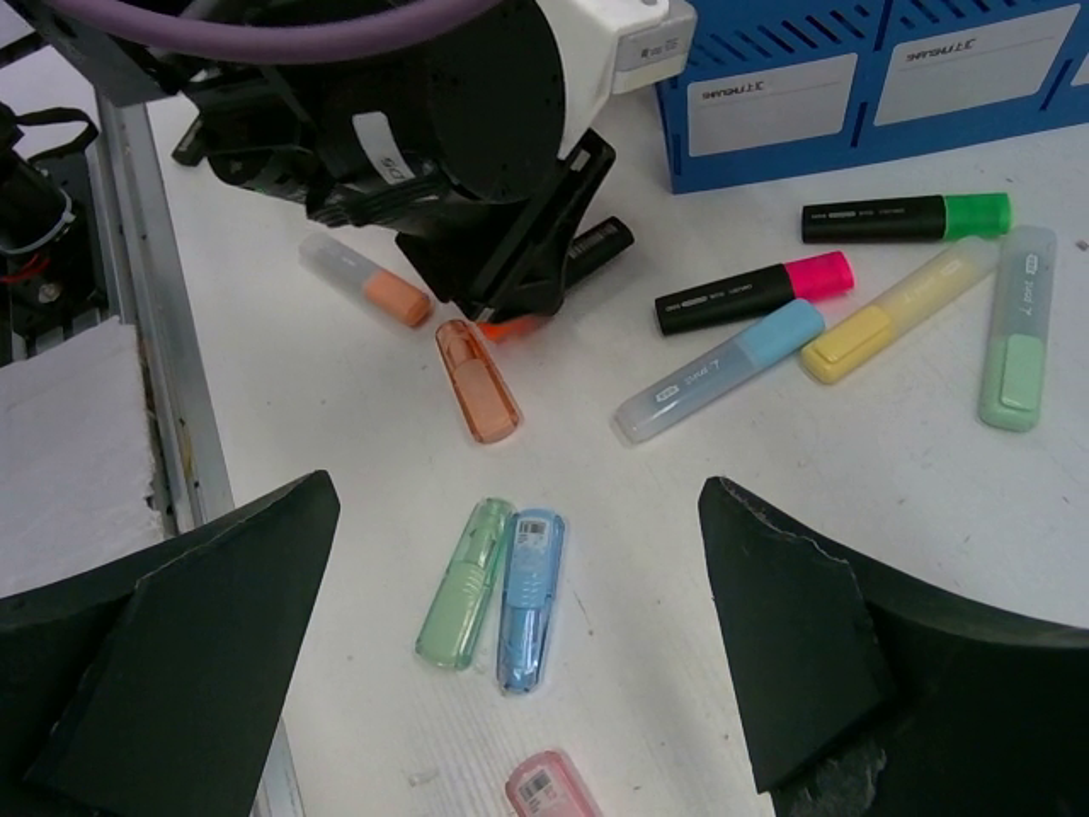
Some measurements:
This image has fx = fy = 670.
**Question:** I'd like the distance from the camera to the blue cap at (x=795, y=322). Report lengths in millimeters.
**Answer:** 346 millimeters from the camera.

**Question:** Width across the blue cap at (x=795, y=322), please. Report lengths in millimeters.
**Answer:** About 23 millimeters.

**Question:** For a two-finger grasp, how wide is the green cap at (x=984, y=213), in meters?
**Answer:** It measures about 0.022 meters.

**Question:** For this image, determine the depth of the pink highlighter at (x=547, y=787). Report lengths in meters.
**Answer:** 0.276 meters.

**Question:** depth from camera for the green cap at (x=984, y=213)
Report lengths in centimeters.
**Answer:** It's 35.4 centimeters away.

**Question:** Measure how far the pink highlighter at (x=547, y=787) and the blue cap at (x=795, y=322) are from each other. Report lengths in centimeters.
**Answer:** My estimate is 25.2 centimeters.

